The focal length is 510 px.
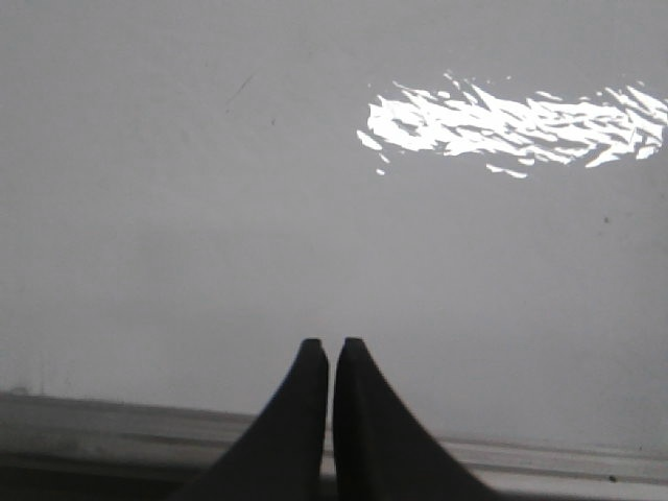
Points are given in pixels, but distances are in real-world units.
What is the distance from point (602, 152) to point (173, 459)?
0.205 meters

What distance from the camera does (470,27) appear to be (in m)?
0.226

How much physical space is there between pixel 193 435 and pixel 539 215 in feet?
0.517

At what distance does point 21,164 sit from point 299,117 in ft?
0.372

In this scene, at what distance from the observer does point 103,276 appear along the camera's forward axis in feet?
0.661

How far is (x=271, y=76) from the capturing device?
0.719 ft

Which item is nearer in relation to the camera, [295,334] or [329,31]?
[295,334]

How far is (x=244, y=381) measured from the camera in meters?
0.195

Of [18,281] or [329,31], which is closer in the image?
[18,281]

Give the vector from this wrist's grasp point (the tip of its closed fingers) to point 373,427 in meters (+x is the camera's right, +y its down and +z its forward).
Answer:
(0.006, -0.003, -0.038)

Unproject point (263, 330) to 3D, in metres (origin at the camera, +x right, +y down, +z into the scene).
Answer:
(-0.027, 0.039, 0.199)

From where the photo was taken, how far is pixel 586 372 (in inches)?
7.78

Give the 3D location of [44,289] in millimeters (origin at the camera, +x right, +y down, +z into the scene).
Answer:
(-112, 23, 200)

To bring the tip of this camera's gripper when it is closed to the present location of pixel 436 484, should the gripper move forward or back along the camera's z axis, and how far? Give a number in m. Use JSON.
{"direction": "back", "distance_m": 0.052}

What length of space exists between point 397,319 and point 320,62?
0.371ft

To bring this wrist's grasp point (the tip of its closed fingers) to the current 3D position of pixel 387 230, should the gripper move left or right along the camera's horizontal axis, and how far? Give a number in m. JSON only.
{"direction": "right", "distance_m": 0.022}

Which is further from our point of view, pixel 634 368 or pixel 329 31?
pixel 329 31

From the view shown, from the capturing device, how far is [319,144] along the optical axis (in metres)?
0.214

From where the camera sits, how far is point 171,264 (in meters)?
0.203

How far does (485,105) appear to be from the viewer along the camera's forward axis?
219 mm

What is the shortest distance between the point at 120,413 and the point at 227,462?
143mm

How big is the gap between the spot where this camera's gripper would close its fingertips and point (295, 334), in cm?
8.4

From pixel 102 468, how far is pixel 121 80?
0.493 ft

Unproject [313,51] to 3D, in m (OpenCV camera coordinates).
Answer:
(-0.009, -0.077, 0.222)

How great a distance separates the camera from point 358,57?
0.222 meters
